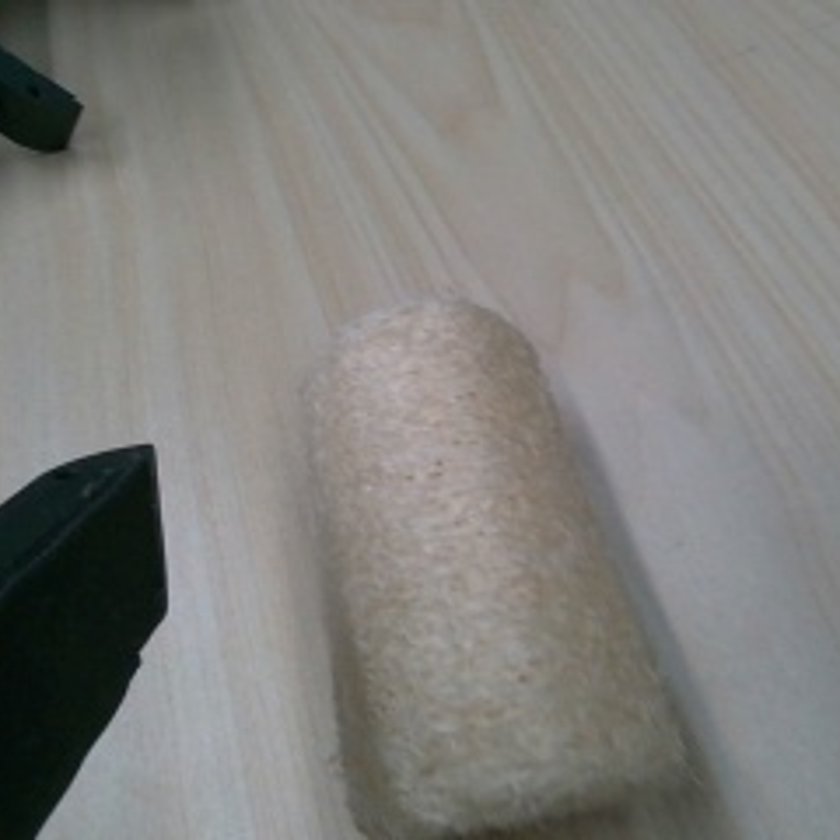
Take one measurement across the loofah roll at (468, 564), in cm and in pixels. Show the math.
Physical size: about 4.0 cm
Endpoints: (334, 589), (599, 541)
Size in the image = sqrt((599 - 334)^2 + (589 - 541)^2) = 269 px
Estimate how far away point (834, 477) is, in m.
0.16
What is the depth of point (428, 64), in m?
0.23
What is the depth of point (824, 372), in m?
0.17
